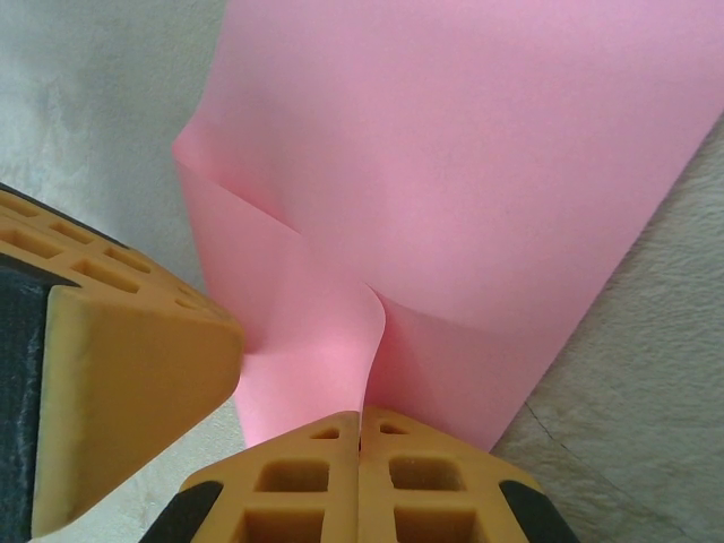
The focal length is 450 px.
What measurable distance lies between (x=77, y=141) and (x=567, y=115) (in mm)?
152

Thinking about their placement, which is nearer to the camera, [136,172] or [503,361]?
[503,361]

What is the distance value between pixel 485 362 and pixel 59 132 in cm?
16.2

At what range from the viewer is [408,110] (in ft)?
0.263

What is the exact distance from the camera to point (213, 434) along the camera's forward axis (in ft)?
0.414

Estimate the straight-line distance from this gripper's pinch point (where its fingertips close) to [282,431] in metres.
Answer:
0.026

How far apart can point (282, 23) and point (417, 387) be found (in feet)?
0.264

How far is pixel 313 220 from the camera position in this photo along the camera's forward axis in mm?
95

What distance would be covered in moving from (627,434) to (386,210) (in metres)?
0.054

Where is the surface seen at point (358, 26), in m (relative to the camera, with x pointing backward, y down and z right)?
(-0.084, -0.046, 0.000)

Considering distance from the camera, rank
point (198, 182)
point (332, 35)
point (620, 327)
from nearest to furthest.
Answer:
point (620, 327)
point (332, 35)
point (198, 182)

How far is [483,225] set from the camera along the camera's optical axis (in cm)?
7.5

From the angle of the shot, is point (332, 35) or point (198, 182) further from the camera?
point (198, 182)

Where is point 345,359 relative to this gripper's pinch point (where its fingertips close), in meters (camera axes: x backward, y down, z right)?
(-0.001, -0.015, -0.004)

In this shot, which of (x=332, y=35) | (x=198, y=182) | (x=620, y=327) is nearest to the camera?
(x=620, y=327)

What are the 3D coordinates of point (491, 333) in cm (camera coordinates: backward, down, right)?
(-7.7, 1.1, 2.3)

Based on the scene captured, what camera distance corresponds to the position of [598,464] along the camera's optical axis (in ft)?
0.230

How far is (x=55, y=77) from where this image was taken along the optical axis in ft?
0.496

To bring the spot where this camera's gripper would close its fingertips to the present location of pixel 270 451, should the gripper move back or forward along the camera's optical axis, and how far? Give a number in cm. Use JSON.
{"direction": "back", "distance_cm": 2.1}

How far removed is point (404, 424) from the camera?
0.271 feet

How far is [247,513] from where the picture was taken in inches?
2.31

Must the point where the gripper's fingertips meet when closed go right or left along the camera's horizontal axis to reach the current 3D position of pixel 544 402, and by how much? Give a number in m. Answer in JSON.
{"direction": "right", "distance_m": 0.030}

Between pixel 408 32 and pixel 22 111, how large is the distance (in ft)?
0.545

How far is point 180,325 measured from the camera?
73 mm

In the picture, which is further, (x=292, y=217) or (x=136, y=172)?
(x=136, y=172)

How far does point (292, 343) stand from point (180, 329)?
0.111 feet

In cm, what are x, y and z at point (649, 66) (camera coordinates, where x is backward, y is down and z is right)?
(-6.0, -2.8, 4.0)
